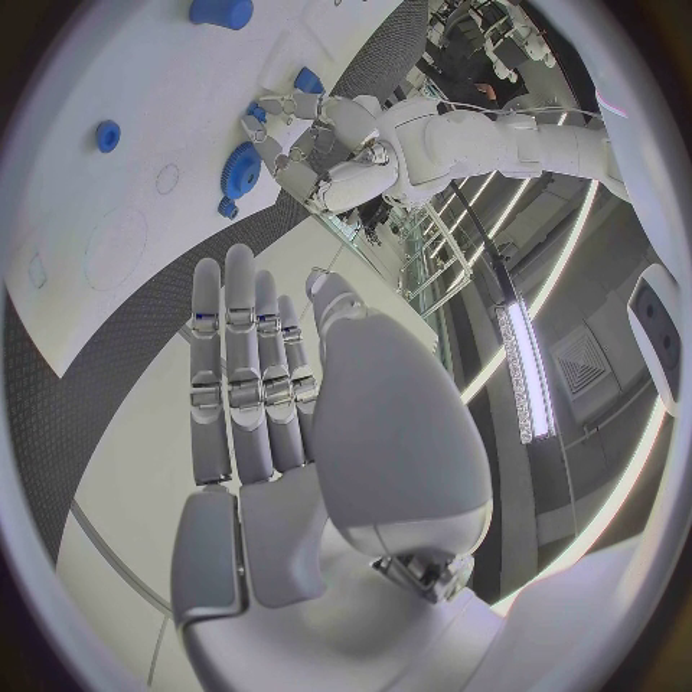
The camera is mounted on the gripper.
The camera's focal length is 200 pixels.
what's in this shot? A wrist view of an open grey and white robot hand, with a second robot hand reaching toward blue parts on a white table.
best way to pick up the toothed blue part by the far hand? Grip it by opposite sides of its rim with light, even pressure so the teeth don't slip or get damaged.
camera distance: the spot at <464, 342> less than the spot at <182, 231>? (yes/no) No
